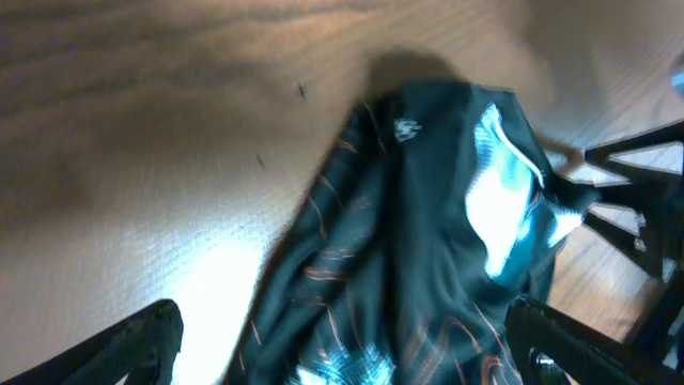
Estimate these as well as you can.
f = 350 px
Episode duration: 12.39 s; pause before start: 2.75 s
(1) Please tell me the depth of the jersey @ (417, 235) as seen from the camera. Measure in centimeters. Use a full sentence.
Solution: Along the camera's viewing axis, the jersey @ (417, 235) is 14.8 cm out.
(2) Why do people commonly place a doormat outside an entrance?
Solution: A doormat allows people to wipe dirt and moisture from their shoes before entering.
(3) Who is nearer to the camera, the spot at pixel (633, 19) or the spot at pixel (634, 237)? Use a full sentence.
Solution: Of the spot at pixel (633, 19) and the spot at pixel (634, 237), the shallower in depth is the spot at pixel (634, 237).
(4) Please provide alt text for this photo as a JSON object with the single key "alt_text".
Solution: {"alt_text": "A robot's wrist camera view of a crumpled piece of fabric on a brown surface, with black gripper parts at the edges of the frame."}
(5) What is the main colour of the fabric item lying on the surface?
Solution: Black or very dark navy
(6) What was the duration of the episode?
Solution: The episode lasted 12.39 s.
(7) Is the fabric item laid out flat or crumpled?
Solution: Crumpled
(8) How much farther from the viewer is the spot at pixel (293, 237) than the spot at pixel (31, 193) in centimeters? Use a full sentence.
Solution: The distance from the camera to the spot at pixel (293, 237) exceeds that to the spot at pixel (31, 193) by 4.7 cm.
